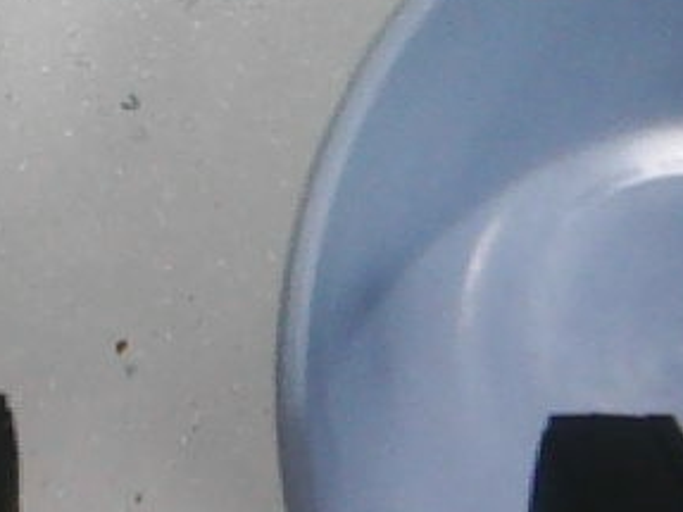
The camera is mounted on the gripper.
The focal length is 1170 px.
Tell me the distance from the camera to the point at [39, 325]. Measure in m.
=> 0.172 m
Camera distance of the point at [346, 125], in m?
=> 0.124 m
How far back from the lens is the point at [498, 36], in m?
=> 0.146 m
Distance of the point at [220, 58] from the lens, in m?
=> 0.176 m
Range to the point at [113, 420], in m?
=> 0.172 m
